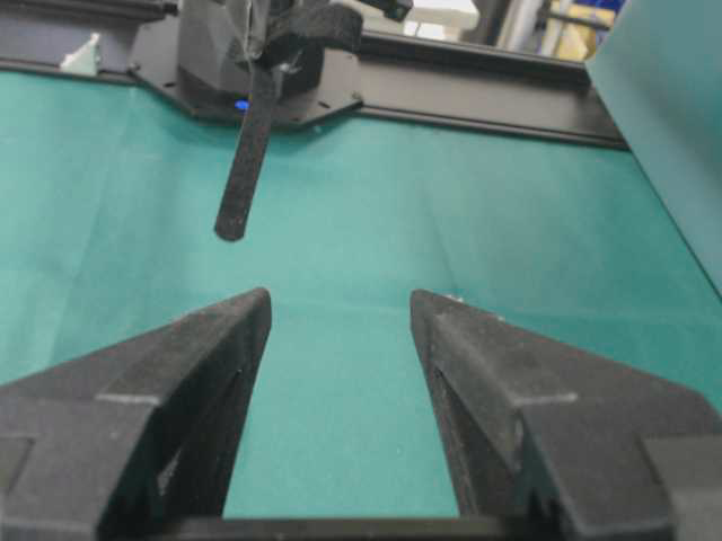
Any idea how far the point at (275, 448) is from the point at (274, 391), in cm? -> Roughly 3.6 cm.
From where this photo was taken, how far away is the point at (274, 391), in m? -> I'd estimate 0.405 m.
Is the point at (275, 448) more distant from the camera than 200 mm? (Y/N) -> Y.
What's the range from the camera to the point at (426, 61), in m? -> Its depth is about 0.764 m.
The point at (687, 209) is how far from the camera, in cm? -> The point at (687, 209) sits about 60.2 cm away.
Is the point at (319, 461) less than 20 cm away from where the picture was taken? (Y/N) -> N.
